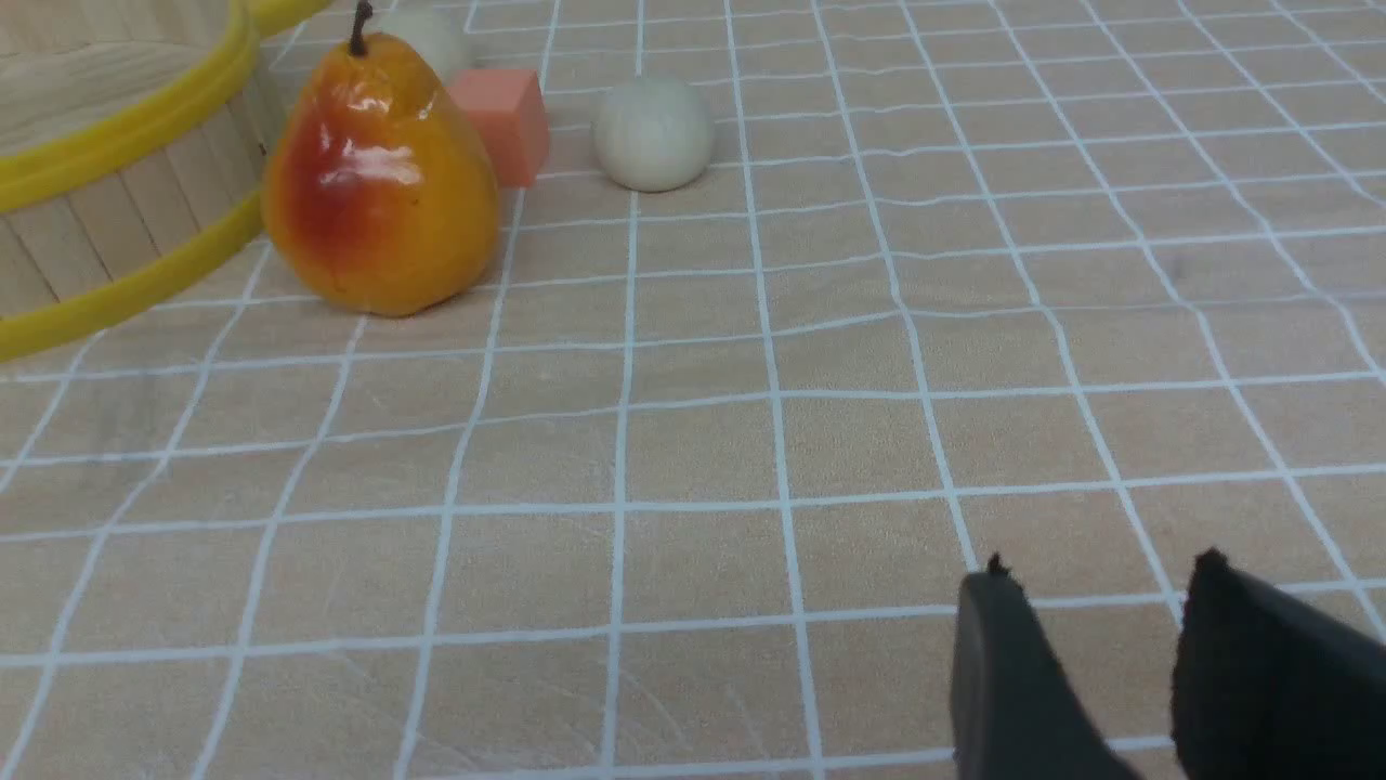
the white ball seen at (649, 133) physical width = 5.1 centimeters
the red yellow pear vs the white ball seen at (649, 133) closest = the red yellow pear
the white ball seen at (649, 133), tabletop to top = 3.3 centimeters
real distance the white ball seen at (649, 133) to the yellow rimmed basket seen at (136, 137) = 18.6 centimeters
